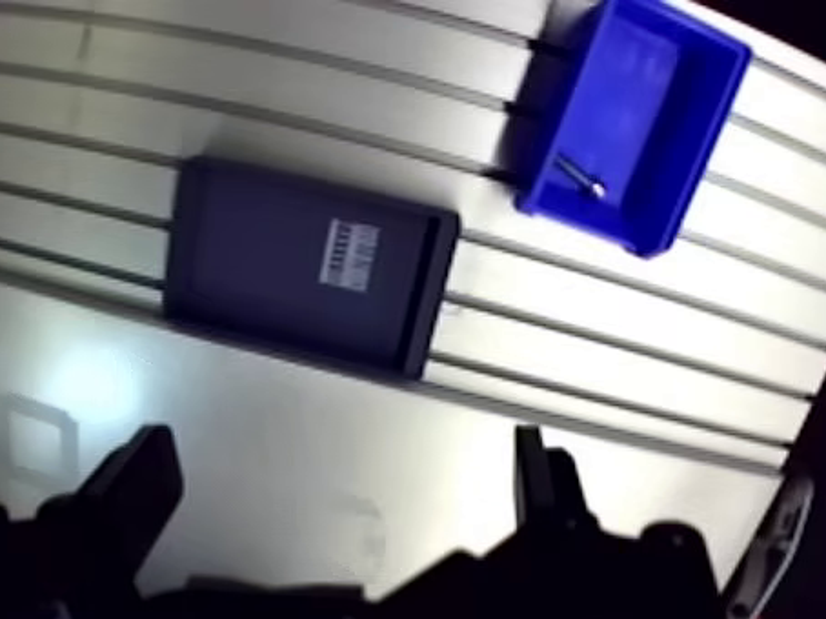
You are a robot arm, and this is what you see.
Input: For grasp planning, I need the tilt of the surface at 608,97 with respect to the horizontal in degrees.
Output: 2
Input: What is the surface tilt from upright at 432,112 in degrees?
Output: 90
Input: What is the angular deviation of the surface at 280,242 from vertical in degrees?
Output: 88
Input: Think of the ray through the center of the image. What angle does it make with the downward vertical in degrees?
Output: 16
